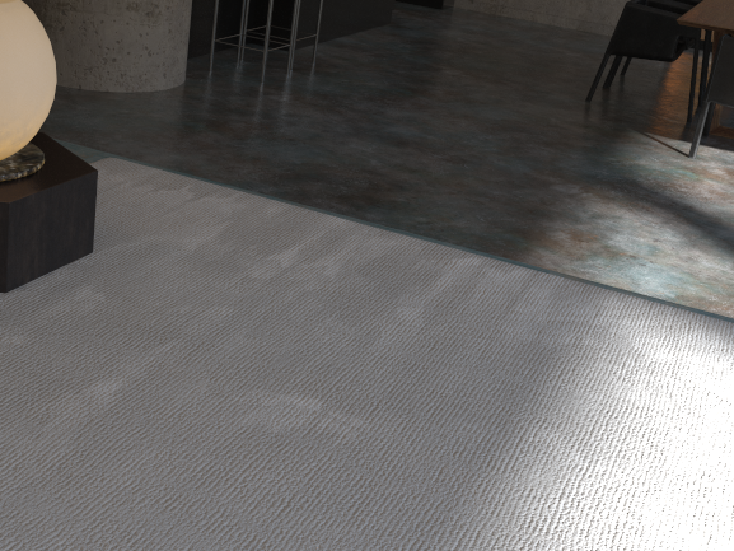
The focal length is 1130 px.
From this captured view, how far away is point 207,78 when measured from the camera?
7.20 metres

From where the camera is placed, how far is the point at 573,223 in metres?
5.39

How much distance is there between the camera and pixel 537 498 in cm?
217

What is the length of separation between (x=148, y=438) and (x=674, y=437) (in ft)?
3.74

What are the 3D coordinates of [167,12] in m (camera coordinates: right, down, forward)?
(-1.18, -1.55, 6.55)

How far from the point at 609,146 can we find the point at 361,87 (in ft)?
5.62

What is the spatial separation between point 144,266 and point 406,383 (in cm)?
83

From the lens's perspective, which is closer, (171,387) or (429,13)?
(171,387)

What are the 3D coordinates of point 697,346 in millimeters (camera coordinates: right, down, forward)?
(858, 184, 2987)

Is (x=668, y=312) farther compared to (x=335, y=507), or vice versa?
(x=668, y=312)

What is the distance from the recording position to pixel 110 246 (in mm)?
3033

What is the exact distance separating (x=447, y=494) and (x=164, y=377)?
66 centimetres

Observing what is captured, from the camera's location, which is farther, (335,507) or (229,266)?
(229,266)

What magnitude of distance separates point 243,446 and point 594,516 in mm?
673

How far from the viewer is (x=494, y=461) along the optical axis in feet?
7.44

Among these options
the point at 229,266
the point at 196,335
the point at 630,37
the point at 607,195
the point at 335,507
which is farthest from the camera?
the point at 630,37

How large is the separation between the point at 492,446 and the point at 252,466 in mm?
512

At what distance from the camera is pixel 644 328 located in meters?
3.05

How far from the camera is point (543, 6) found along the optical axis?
11.6 metres

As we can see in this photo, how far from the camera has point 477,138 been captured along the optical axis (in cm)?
670

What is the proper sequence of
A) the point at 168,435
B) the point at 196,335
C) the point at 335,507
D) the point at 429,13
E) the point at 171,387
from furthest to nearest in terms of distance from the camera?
the point at 429,13 → the point at 196,335 → the point at 171,387 → the point at 168,435 → the point at 335,507

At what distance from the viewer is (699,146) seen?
287 inches

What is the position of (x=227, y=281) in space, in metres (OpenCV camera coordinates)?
(-0.36, 0.02, 2.92)
